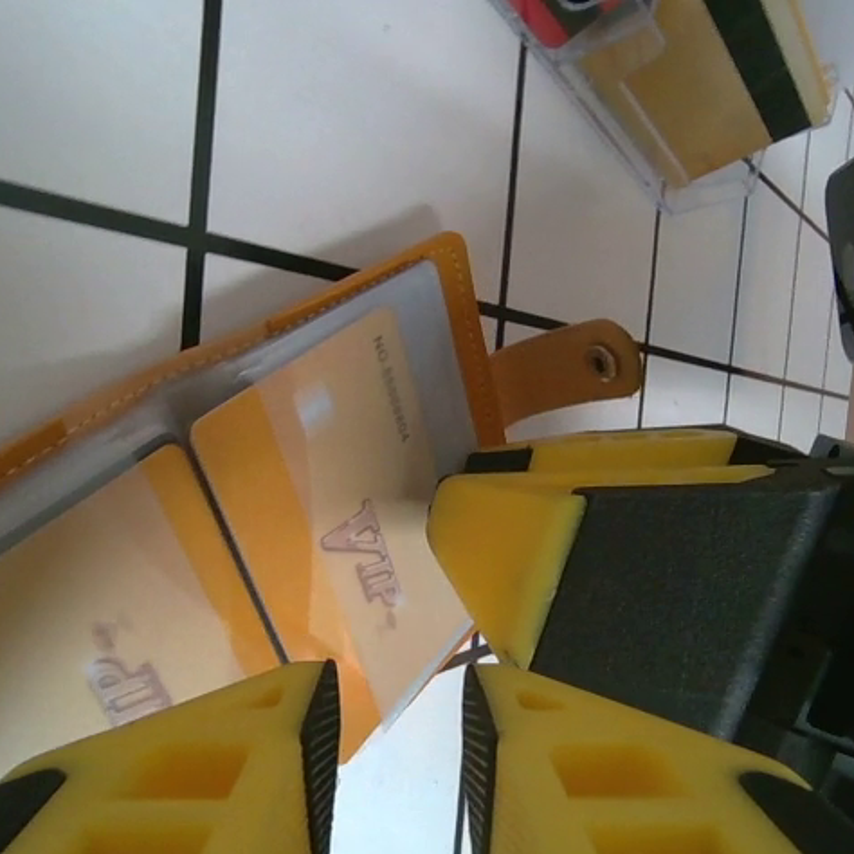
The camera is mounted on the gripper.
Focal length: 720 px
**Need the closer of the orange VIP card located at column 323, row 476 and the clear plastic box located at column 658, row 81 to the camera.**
The orange VIP card

